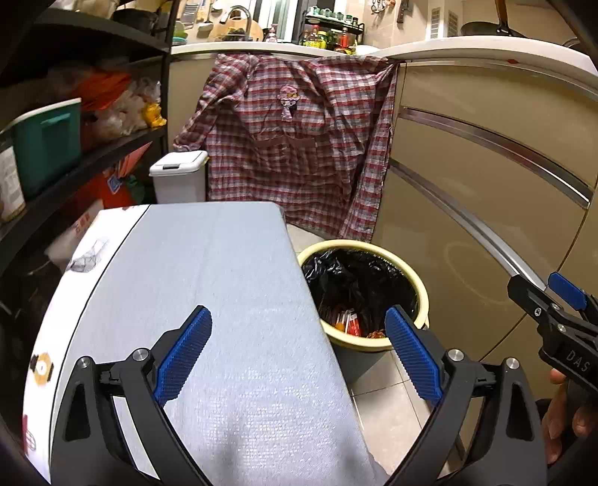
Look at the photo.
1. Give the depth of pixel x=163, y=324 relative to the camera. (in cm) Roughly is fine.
about 26 cm
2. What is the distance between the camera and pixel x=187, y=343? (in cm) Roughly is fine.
about 8 cm
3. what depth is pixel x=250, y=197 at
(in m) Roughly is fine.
about 1.05 m
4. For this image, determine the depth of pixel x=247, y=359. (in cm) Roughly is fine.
about 24 cm
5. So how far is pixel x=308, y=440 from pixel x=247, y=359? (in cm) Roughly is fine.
about 12 cm
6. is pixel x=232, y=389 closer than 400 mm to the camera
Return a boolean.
true
